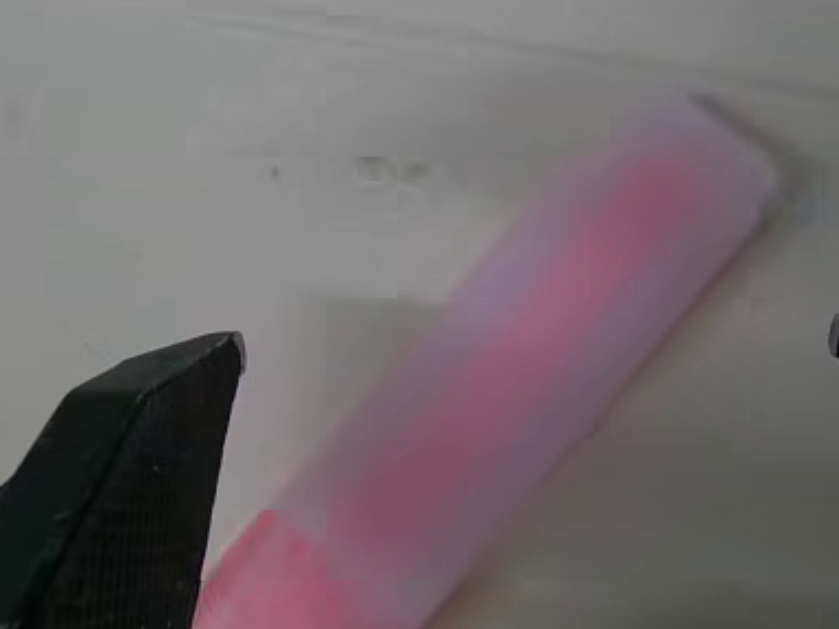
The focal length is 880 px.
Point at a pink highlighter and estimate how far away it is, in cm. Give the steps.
Position in the image: (352, 559)
Edge pixels: (371, 393), (509, 514)
Size in the image = sqrt((509 - 371)^2 + (514 - 393)^2) = 184 px
True size ≈ 2.8 cm
Depth = focal length * true size / size in the image = 880 * 2.8 / 184 = 13.4 cm
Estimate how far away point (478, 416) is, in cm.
12.9
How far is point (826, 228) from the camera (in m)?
0.127
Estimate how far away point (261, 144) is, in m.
0.149
